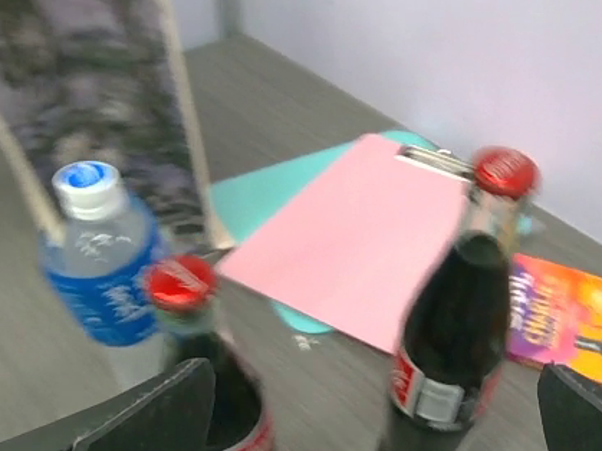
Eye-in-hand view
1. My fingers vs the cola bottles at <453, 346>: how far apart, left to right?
Right: 3.6cm
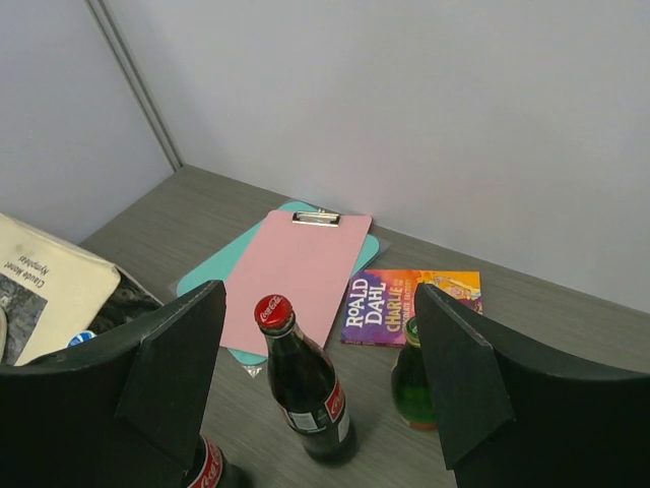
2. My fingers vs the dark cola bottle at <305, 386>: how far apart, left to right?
Left: 1.5cm
